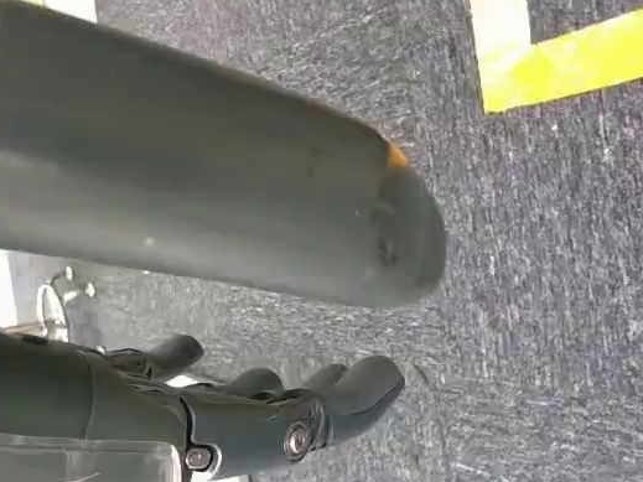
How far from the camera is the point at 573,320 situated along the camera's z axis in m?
0.540

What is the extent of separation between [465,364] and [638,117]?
30.0cm

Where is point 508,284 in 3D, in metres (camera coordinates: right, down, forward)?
(0.190, 0.045, 0.579)

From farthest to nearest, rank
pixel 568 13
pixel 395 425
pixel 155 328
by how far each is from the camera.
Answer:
pixel 155 328, pixel 395 425, pixel 568 13

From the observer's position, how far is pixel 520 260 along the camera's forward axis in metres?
0.568

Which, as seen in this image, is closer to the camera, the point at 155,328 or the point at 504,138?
the point at 504,138

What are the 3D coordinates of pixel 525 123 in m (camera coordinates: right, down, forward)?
(0.197, -0.115, 0.549)

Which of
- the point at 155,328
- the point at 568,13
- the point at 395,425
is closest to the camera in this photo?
the point at 568,13

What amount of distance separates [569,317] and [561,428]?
0.112 meters

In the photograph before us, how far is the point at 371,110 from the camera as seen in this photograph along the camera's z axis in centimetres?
67.5

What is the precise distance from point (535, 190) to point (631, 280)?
0.115 metres

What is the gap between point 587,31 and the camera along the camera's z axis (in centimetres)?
50.3

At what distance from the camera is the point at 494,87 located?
56.6 cm

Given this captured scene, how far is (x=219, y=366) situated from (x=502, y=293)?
57.0 centimetres

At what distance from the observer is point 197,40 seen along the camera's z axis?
2.965 feet

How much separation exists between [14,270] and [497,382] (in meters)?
1.743

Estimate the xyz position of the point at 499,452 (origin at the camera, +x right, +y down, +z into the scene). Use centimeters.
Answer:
(19.1, 23.1, 60.8)

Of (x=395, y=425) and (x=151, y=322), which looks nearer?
(x=395, y=425)

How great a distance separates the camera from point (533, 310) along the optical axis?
56.5 centimetres

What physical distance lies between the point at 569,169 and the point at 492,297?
0.152 metres

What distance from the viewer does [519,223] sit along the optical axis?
22.21 inches

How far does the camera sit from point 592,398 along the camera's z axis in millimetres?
536

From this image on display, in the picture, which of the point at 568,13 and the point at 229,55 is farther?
the point at 229,55
